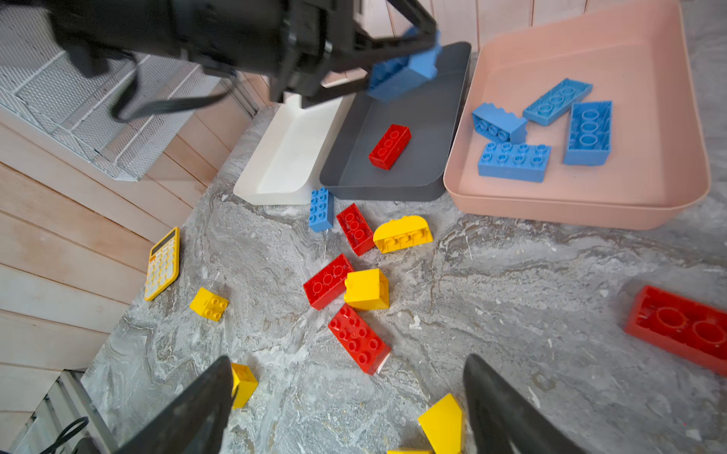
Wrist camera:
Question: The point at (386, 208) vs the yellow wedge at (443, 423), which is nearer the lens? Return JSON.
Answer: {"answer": "yellow wedge at (443, 423)"}

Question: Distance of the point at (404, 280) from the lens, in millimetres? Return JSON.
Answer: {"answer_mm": 294}

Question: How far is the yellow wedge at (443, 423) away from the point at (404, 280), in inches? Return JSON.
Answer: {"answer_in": 5.0}

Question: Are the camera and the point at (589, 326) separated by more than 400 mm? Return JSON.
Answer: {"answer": false}

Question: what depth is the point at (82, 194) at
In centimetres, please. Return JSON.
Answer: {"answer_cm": 48.5}

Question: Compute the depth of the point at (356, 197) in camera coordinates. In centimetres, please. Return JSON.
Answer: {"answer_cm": 37.6}

